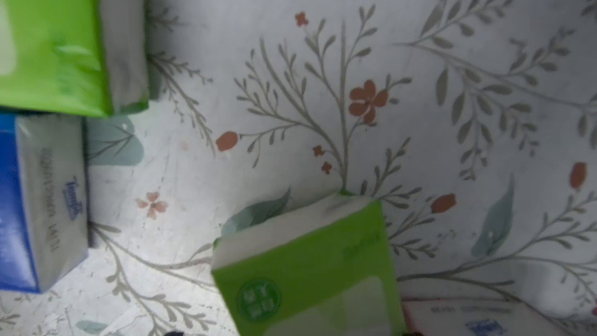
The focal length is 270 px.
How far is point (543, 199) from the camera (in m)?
0.11
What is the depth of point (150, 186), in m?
0.10
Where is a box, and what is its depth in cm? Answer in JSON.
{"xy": [3, 165], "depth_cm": 7.4}
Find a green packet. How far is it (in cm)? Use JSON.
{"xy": [304, 271], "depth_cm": 7.8}
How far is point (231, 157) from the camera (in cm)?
10.1
